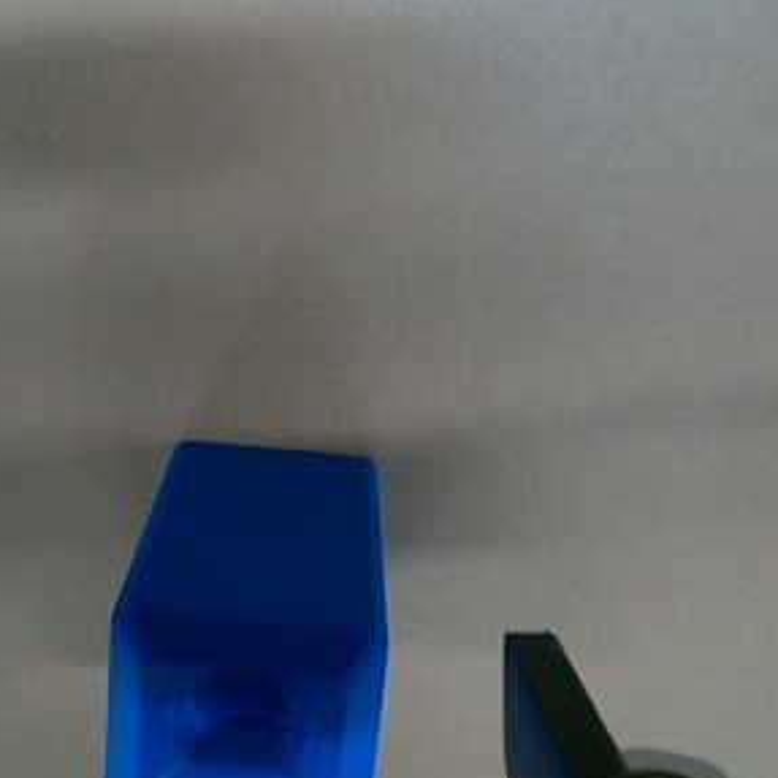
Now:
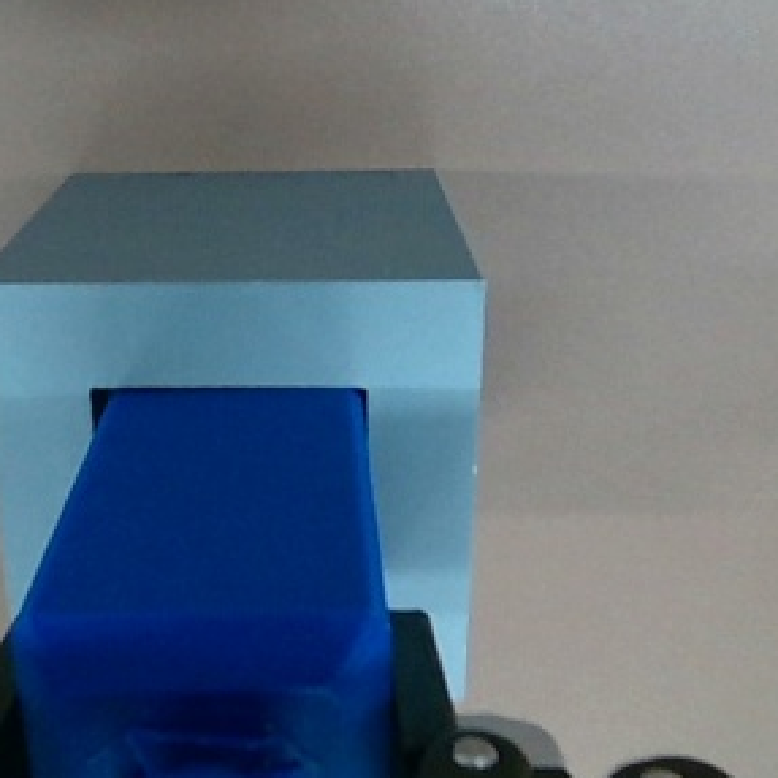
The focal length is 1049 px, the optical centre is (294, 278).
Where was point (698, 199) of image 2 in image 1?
out of view
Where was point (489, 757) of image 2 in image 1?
on the gripper
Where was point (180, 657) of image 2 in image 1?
moved
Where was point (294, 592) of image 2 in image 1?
moved
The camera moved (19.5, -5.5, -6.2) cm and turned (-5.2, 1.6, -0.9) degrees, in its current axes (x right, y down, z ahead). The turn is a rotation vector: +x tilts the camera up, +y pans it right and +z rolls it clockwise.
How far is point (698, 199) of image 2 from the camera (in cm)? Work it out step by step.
Match in image 1: out of view, so can't triangulate
Estimated depth ~ 25.6 cm
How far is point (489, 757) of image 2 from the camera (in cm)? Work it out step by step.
Match in image 1: it moves with the camera, so can't triangulate
Estimated depth ~ 10.4 cm
